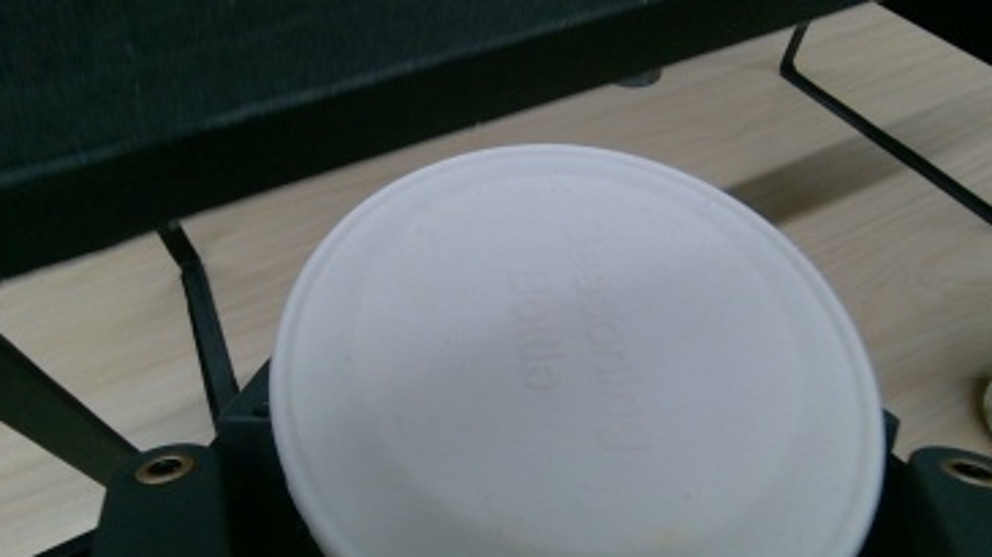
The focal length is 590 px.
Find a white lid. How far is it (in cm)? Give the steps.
Pixel: (580, 408)
Opposite edges: (273, 398), (879, 398)
Apparent span = 879 - 273 = 606 px
Actual span: about 7.4 cm
Distance from the camera = focal length * actual span / apparent span = 590 * 7.4 / 606 = 7.2 cm
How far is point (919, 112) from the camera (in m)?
0.439
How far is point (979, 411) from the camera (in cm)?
29.4
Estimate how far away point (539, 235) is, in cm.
8.4
